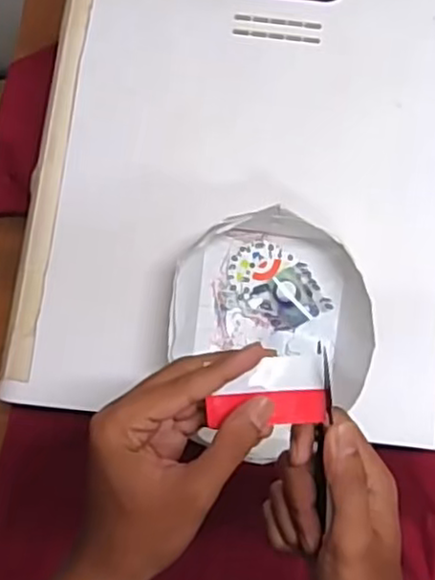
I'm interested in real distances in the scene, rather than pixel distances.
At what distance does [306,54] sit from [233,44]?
6.9 centimetres

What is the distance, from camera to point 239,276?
0.58m

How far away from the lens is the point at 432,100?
1.999ft

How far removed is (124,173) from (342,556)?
38.0 centimetres

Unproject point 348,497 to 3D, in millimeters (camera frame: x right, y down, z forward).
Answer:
(72, 112, 372)

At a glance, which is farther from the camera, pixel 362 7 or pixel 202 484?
pixel 362 7

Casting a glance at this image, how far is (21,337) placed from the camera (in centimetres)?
58.8

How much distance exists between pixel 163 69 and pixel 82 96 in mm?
79

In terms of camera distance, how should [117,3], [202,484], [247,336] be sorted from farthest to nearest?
[117,3] → [247,336] → [202,484]

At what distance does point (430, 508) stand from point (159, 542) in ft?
1.30

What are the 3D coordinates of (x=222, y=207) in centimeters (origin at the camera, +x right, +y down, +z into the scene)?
(0.5, -7.5, 60.5)

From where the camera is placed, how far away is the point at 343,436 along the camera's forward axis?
0.38 meters

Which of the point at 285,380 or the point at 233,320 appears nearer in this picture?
the point at 285,380

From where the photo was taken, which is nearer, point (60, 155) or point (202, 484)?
point (202, 484)

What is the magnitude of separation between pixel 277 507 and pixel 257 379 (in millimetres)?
90

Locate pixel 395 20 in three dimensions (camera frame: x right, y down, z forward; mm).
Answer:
(169, -257, 624)

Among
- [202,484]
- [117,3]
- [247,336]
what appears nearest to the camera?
[202,484]

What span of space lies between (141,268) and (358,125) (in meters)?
0.24

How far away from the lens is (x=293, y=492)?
40.6cm

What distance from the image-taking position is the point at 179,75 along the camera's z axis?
0.62 m

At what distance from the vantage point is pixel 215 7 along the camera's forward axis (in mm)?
636

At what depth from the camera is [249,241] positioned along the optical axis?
0.59 m

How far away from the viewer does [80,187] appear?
608mm
